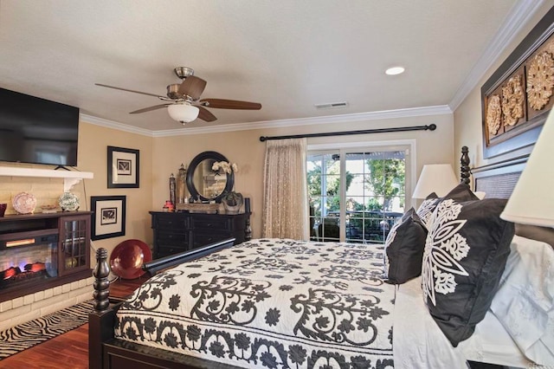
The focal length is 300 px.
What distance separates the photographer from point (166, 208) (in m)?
5.02

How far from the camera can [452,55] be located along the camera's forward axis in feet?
7.89

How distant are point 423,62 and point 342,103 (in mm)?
1253

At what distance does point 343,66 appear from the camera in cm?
262

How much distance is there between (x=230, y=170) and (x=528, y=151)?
385 centimetres

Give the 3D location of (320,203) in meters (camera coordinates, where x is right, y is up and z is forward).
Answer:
(0.67, -0.30, 4.55)

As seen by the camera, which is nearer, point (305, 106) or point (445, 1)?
point (445, 1)

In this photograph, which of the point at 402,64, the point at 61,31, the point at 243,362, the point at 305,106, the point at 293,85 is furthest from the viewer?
the point at 305,106

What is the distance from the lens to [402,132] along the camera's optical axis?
158 inches

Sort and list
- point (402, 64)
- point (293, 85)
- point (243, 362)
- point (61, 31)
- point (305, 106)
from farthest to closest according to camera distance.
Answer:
1. point (305, 106)
2. point (293, 85)
3. point (402, 64)
4. point (61, 31)
5. point (243, 362)

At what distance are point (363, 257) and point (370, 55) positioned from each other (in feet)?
5.40

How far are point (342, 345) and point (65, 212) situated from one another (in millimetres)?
3761

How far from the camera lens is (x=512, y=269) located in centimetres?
124

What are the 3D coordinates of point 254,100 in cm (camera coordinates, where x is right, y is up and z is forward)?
(-27, 101, 356)

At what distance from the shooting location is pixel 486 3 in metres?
1.75

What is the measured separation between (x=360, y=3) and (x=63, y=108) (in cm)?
376

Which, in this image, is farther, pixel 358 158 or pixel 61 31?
pixel 358 158

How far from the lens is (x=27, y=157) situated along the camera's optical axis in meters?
3.44

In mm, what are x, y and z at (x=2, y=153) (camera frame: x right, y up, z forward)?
(-2962, 331, 3215)

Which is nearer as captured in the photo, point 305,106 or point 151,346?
point 151,346

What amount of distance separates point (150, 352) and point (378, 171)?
3521mm

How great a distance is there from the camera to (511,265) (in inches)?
49.1

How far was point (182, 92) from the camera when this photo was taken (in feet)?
7.65
